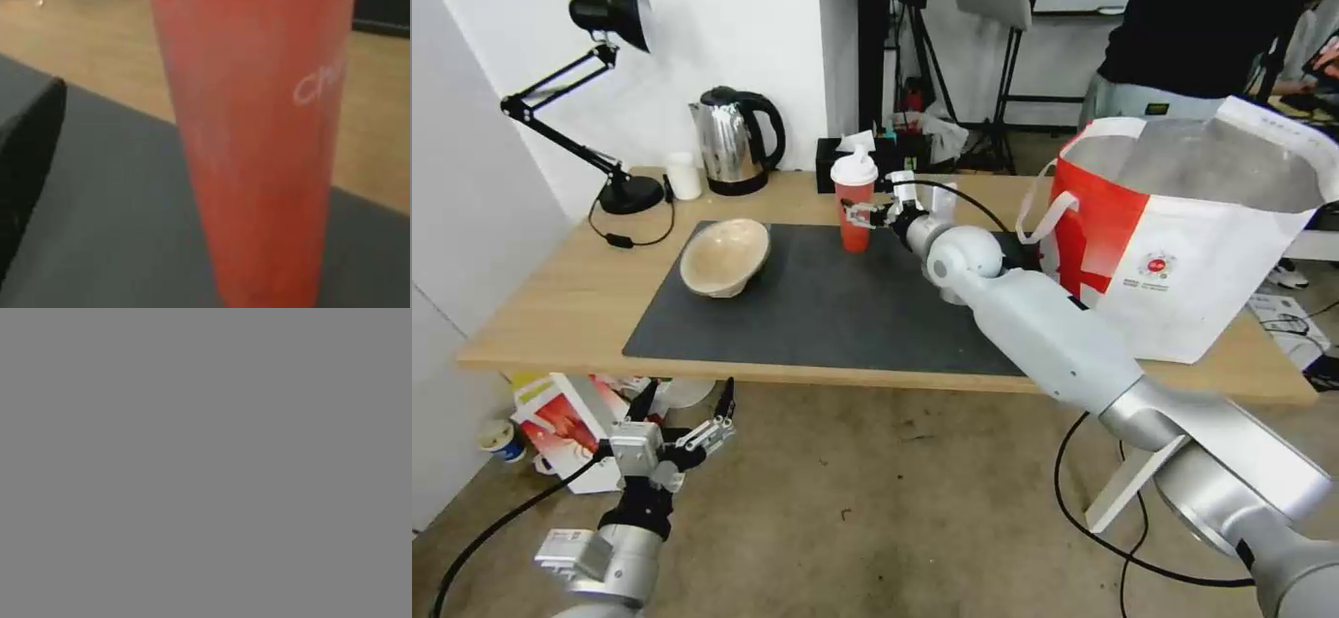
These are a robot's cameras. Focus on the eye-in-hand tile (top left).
From this vantage point, how far off is point [234, 258]? [mm] -> 186
In terms of distance from the camera, by what margin does point [105, 201] exceed the cup seen at [260, 110]? [mm] -> 169
Tell me: point [103, 57] or point [353, 296], which is nearer the camera? -> point [353, 296]
Answer this for the image: point [139, 276] closer to the camera than point [213, 185]? -> no
Can you tell how far point [303, 103] is from the camera? [mm] -> 136
